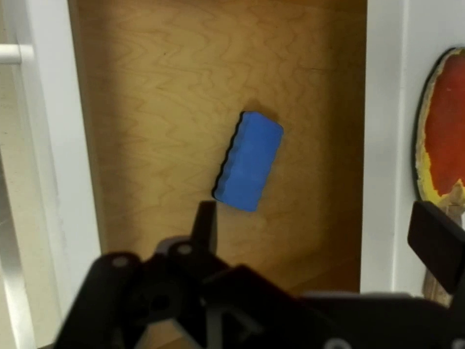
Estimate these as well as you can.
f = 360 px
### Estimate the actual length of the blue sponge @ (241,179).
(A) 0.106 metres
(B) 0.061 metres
(A) 0.106 metres

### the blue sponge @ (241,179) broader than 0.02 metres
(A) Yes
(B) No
(A) Yes

